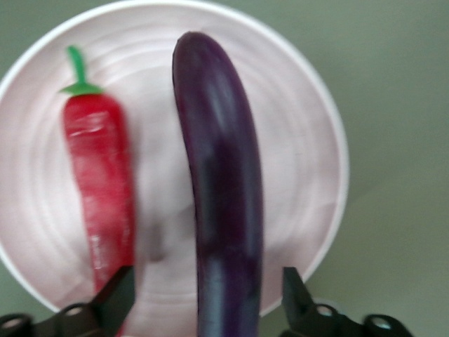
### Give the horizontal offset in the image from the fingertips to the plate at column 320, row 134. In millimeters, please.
right 69 millimeters

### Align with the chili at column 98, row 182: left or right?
left

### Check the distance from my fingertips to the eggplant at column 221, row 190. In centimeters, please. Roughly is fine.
7 centimeters

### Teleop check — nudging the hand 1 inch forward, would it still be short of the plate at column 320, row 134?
no

